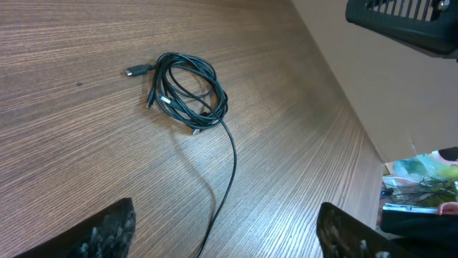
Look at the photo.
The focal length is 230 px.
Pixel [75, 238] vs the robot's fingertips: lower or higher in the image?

lower

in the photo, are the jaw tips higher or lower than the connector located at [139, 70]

lower

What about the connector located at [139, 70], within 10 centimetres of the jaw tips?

no

